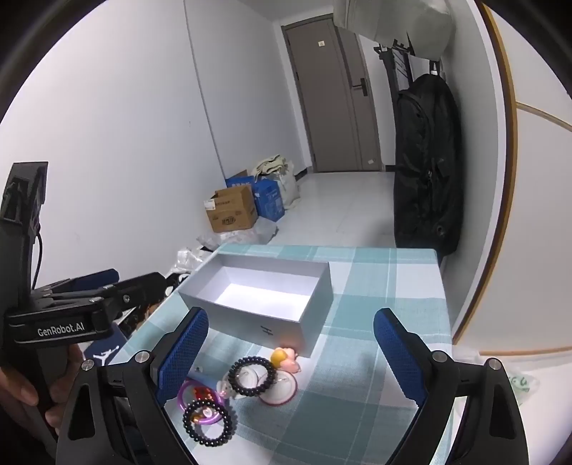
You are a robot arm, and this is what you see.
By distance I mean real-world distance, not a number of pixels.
Point (404,230) to point (254,94), how far?
=> Between point (404,230) and point (254,94), the distance is 180.6 cm.
camera to point (239,429) distance pls
=> From the lens, point (239,429) is about 15.4 cm away.
what depth is point (441,252) at
=> Point (441,252) sits 42.9 cm from the camera.
When you look at this picture and think about how far things are from the camera, which would you say is nearer, point (254,94) or point (404,230)?
=> In the depth comparison of point (254,94) and point (404,230), the closer one is point (404,230).
What's the depth to point (247,75)?
=> The camera is separated from point (247,75) by 143.9 cm.
Between point (369,125) and point (295,285), what's closest to the camera?
=> Of the two, point (369,125) and point (295,285), the one nearest the camera is point (295,285).
